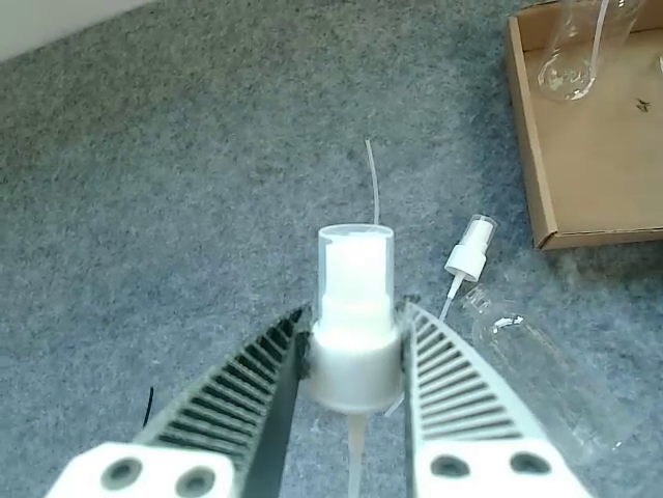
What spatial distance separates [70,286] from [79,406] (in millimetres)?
95

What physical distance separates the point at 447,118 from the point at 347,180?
0.279ft

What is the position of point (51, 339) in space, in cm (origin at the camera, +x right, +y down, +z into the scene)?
(-22.5, 7.4, 37.8)

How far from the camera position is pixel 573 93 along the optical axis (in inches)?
12.76

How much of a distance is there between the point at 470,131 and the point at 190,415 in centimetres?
30.1

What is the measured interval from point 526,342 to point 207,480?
10.51 inches

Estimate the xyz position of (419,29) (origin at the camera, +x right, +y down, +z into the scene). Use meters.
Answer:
(0.068, -0.169, 0.364)

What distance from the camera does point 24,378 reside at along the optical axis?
376mm

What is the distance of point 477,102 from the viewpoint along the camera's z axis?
34.1cm

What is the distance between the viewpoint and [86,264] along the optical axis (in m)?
0.387

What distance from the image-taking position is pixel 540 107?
32.8 centimetres

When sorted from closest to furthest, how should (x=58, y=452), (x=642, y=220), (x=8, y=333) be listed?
(x=642, y=220) → (x=58, y=452) → (x=8, y=333)

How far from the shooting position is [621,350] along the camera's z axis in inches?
11.27

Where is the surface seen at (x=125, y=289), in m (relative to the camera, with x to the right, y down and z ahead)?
(-0.163, 0.033, 0.373)

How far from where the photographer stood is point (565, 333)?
295 mm

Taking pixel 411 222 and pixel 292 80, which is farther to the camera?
pixel 292 80

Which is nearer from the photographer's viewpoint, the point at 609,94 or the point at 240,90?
the point at 609,94

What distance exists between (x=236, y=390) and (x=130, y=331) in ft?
0.983

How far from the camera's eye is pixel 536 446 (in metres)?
0.078

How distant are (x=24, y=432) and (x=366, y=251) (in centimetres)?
37.8

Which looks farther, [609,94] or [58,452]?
[58,452]

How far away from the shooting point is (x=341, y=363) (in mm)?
120

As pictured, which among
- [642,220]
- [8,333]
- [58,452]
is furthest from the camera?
[8,333]
